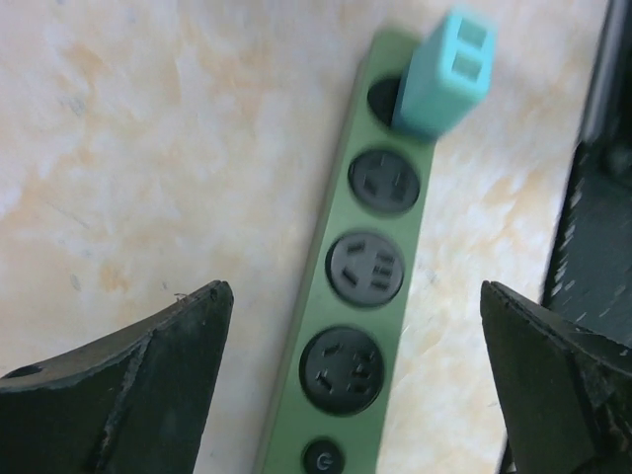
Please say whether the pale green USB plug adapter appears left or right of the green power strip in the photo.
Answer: right
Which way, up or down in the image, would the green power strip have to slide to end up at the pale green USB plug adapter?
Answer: up
